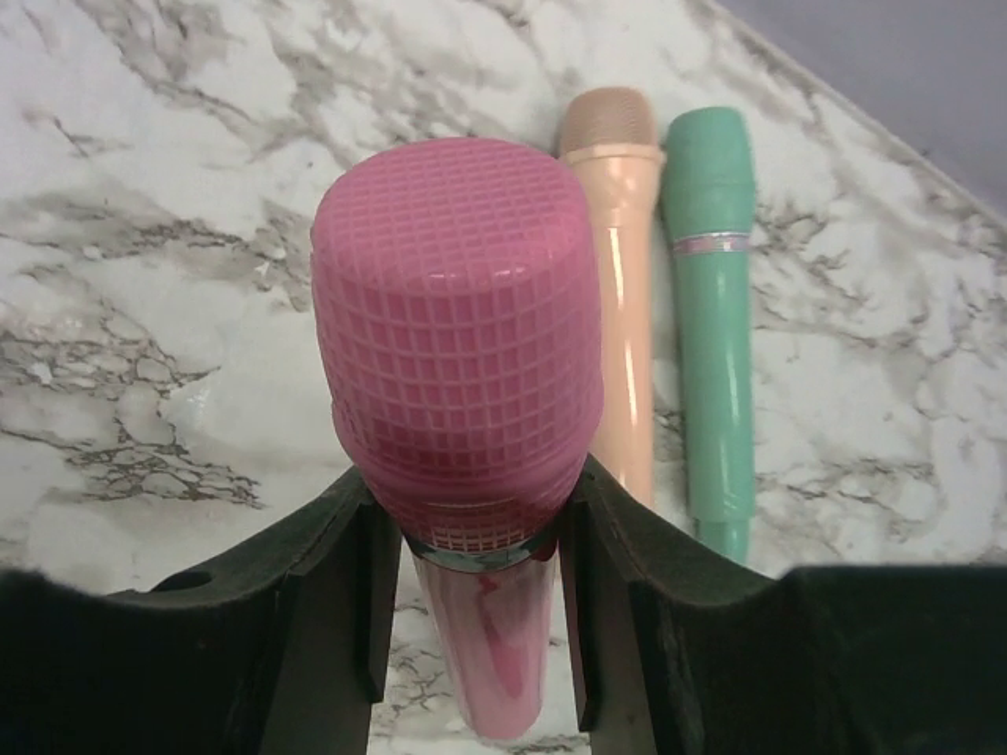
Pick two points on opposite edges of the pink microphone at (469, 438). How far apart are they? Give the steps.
True size ≈ 3.8 cm
Edge pixels: (348, 452), (597, 425)
Size in pixels = sqrt((597 - 348)^2 + (452 - 425)^2) = 250 px
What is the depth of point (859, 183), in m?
0.384
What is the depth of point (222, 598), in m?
0.061
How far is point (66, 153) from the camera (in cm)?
22.6
